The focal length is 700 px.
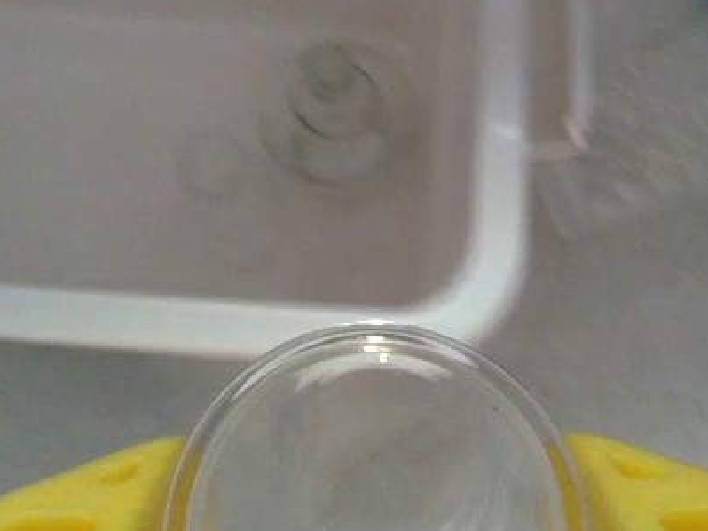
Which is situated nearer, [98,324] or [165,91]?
[98,324]

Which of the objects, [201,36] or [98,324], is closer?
[98,324]

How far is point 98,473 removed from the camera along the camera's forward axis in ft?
0.270

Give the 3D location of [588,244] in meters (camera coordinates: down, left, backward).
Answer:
(-0.011, -0.122, -0.360)

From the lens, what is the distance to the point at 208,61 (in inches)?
15.43

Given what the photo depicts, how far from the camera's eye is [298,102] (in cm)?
31.0

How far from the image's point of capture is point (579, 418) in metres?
0.336

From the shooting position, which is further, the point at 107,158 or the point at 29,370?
the point at 107,158

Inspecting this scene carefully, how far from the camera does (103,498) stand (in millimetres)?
76

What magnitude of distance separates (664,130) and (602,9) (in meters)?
0.100

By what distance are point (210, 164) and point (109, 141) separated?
0.190 ft

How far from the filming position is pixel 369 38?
39.5 centimetres

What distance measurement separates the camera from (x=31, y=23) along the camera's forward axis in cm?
39.9

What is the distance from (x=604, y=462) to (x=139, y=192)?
1.073 ft

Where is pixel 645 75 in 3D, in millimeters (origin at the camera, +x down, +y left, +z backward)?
(-99, -152, -354)

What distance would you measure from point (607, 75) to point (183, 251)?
0.238 meters

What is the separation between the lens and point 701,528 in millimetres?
71

